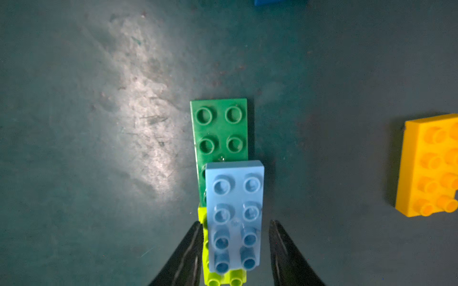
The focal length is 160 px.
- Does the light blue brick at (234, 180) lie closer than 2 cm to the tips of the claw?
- no
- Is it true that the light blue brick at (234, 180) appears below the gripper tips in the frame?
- no
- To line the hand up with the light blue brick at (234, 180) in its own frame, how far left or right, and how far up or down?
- right by 0.2 cm / up by 3.0 cm
